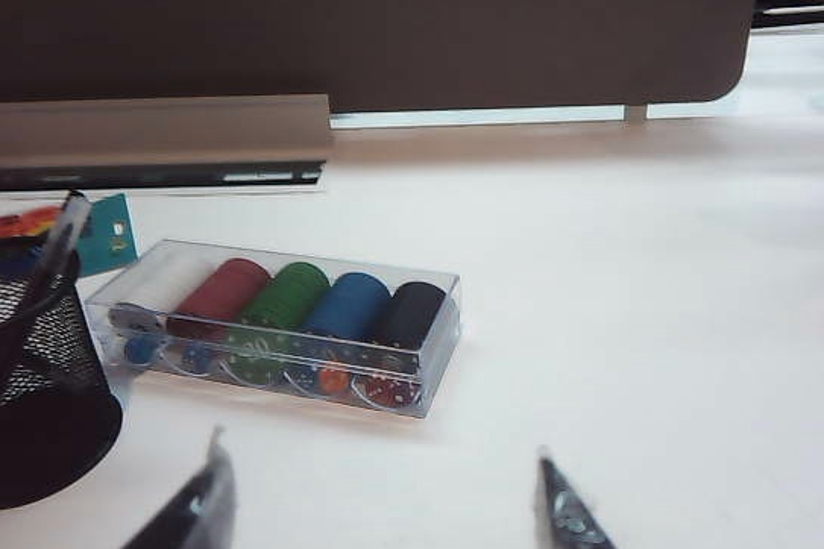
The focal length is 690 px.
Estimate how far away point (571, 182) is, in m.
0.609
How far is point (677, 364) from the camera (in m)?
0.392
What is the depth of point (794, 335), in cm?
41.0
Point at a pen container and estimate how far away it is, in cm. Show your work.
Location: (35, 414)
Edges: (35, 238), (35, 499)
Size in the image = 499 - 238 = 261 px
Real size ~ 12.4 cm
Distance = focal length * real size / size in the image = 690 * 12.4 / 261 = 32.8 cm
